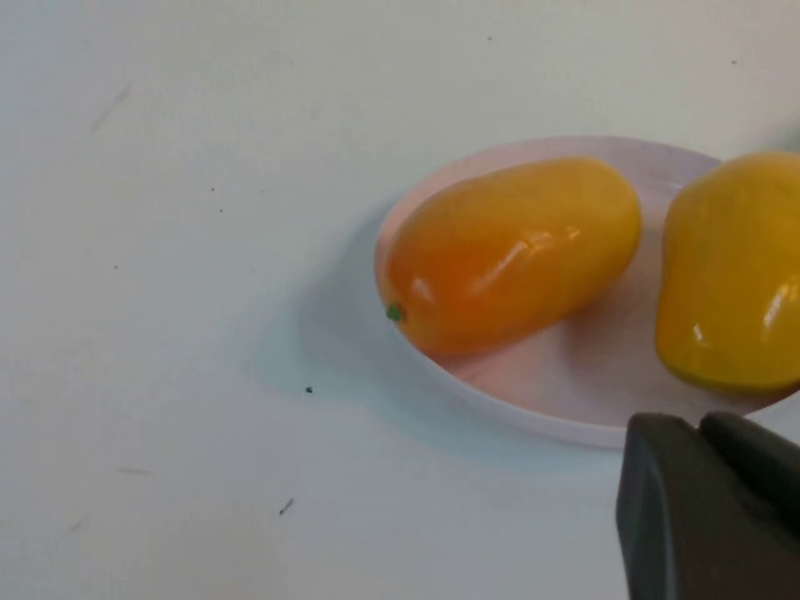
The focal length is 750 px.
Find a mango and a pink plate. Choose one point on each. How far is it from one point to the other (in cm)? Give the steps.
Mango: pixel (515, 246), depth ≈ 26.3 cm
Pink plate: pixel (570, 384), depth ≈ 28.3 cm
Offset in the image plane ≈ 5.5 cm
Depth offset = 28.3 − 26.3 = 2.0 cm
Total distance = √(offset in the image plane² + depth offset²) = √(5.5² + 2.0²) = 5.9 cm
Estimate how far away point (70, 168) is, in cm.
43.2
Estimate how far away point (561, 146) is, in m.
0.378
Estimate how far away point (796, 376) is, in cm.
24.9
